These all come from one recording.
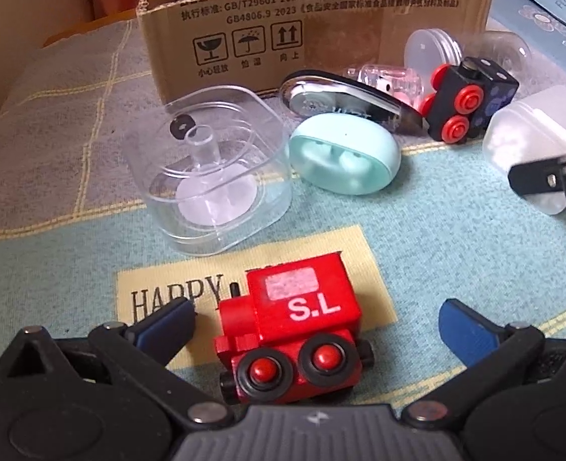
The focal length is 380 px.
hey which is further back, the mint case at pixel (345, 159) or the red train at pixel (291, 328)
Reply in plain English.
It's the mint case.

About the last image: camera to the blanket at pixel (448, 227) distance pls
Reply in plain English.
I'd say 17.4 cm.

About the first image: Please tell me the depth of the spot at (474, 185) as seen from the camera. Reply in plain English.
19.0 cm.

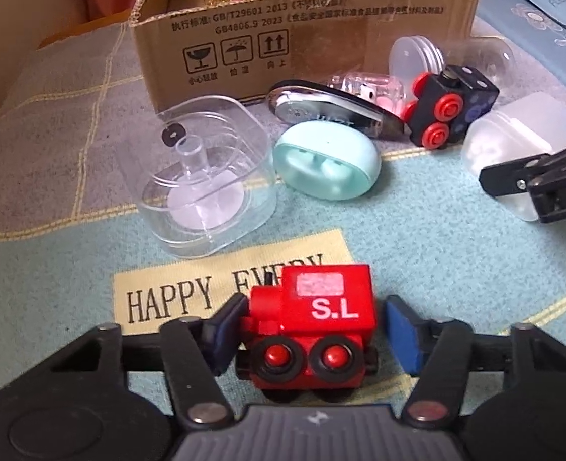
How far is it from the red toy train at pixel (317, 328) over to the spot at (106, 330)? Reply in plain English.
Somewhere around 6.8 cm.

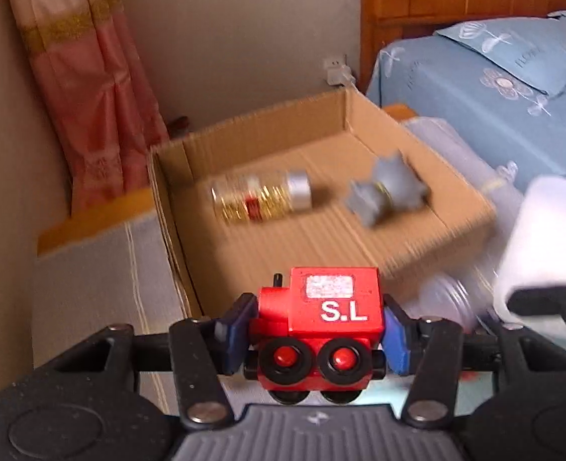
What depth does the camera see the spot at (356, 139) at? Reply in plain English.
Somewhere near 45.3 cm.

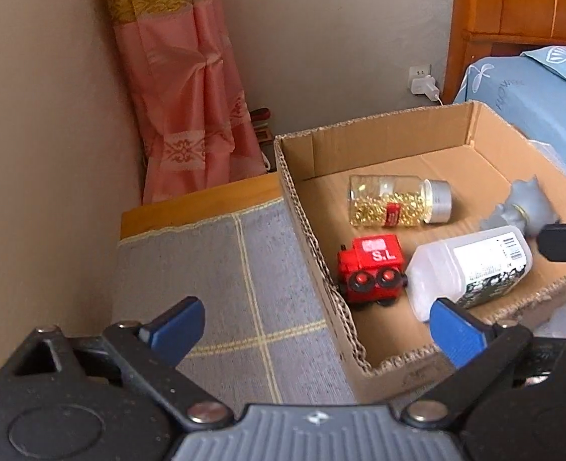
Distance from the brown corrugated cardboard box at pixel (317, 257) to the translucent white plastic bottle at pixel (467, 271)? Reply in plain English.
About 10.2 cm.

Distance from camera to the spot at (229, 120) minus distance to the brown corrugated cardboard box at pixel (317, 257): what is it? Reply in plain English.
The spot at (229, 120) sits 51.3 cm further back.

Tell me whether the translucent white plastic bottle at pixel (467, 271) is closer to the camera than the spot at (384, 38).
Yep

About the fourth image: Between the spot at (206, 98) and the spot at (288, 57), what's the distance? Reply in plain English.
About 40.5 cm.

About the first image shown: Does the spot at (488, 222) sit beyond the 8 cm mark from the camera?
Yep

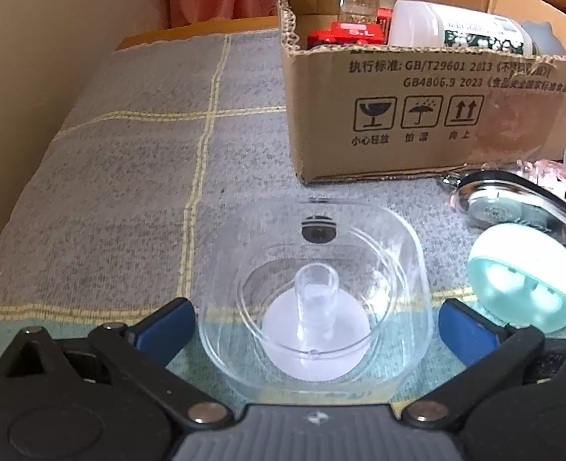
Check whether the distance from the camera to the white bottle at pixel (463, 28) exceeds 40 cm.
Nope

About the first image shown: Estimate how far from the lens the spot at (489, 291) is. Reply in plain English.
The camera is 15.1 cm from the spot at (489, 291).

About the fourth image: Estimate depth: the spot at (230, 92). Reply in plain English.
Maybe 83.4 cm.

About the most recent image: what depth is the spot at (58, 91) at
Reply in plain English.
Its depth is about 34.3 cm.

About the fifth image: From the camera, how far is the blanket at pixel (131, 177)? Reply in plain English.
Somewhere near 20.8 cm.

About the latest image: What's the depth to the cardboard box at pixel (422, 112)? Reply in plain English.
Estimated at 16.6 cm.

